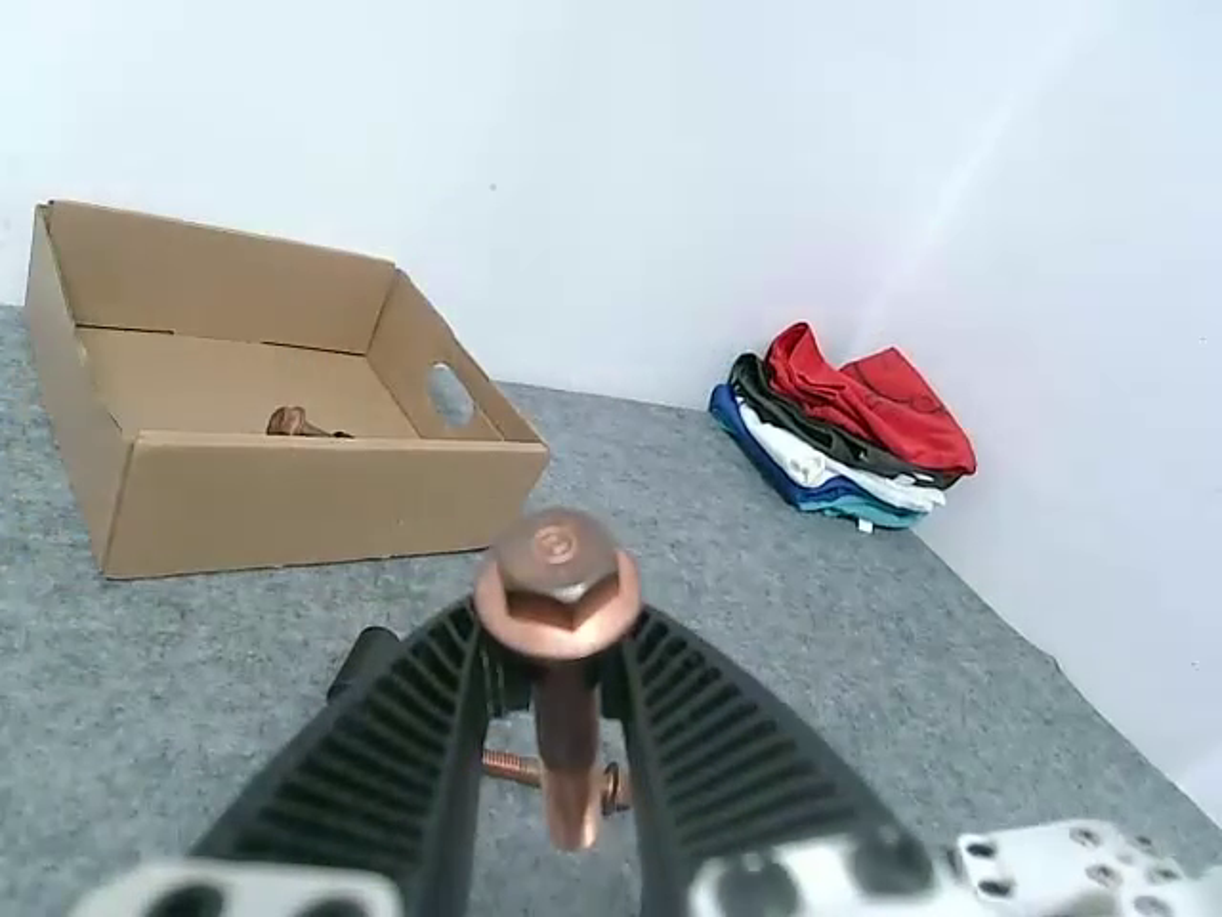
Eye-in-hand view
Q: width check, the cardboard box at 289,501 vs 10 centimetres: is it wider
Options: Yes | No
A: Yes
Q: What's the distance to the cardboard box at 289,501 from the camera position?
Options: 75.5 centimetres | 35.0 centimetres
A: 35.0 centimetres
